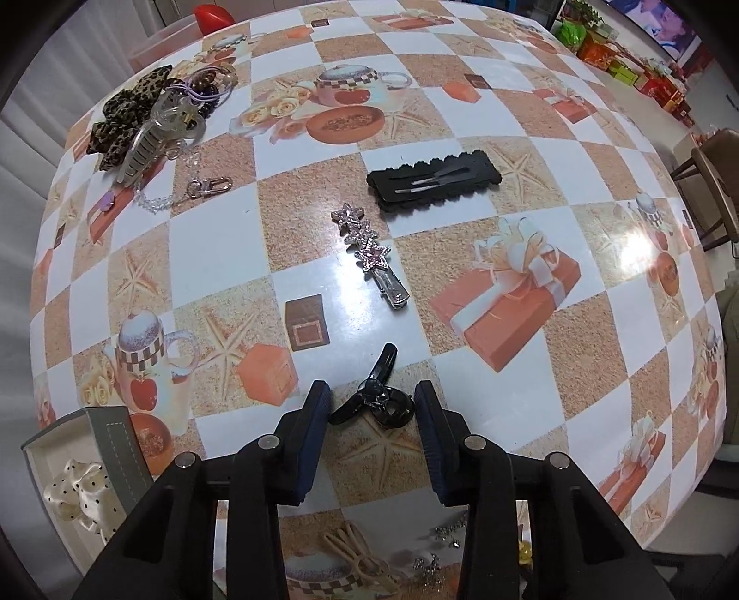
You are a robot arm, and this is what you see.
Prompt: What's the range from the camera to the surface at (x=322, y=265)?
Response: ~0.143 m

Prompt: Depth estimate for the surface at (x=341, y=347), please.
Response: ~0.135 m

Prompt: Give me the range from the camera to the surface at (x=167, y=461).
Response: ~0.121 m

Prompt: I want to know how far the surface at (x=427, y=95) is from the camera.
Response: ~0.168 m

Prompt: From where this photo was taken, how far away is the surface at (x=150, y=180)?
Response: ~0.154 m

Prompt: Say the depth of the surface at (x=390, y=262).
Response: ~0.144 m

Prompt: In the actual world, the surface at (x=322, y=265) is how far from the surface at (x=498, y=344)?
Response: ~0.099 m

